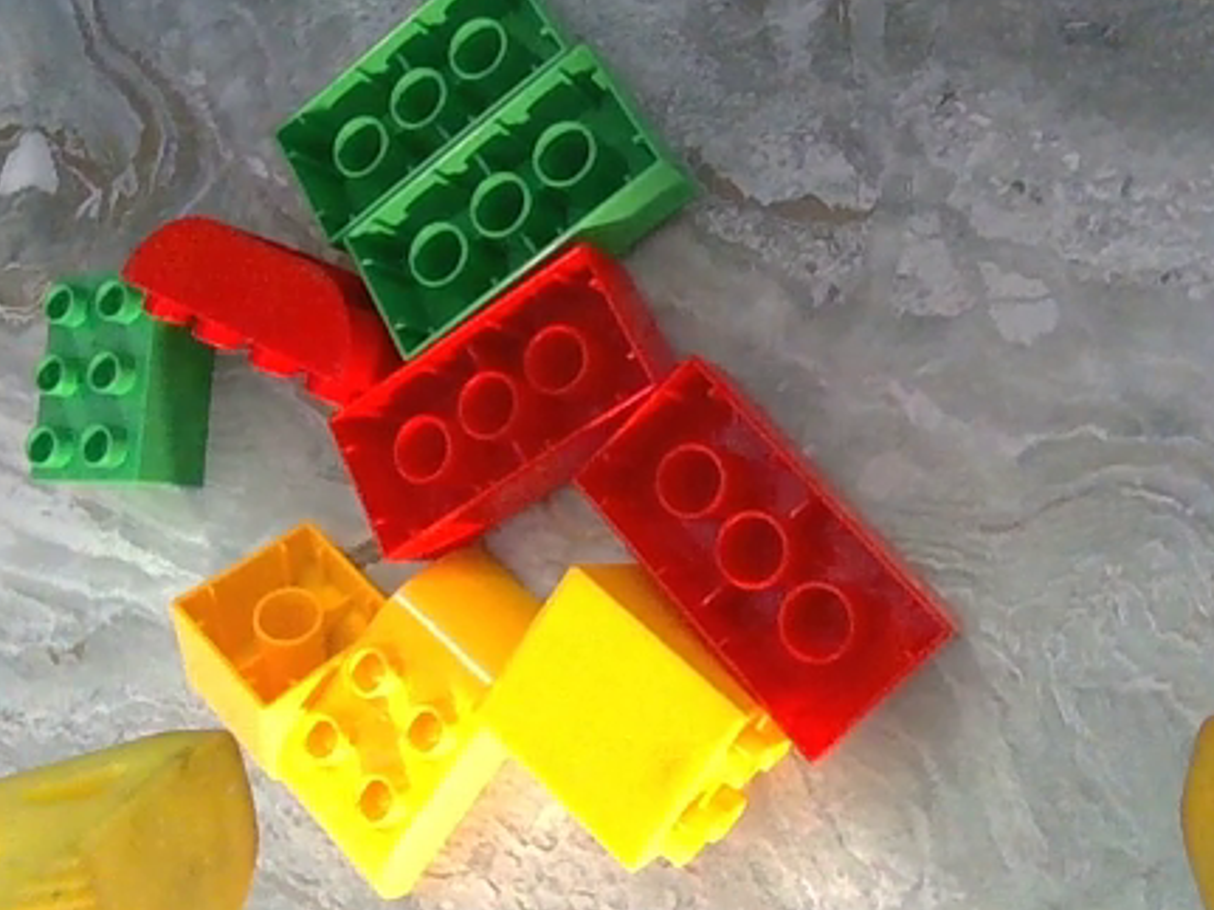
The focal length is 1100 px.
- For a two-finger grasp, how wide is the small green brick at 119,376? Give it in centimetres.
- Approx. 3.6 cm.
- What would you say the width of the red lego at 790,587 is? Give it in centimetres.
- Approx. 3.2 cm.
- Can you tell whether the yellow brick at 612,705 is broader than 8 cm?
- Nope.
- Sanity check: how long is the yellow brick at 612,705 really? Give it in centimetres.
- Approx. 4.7 cm.
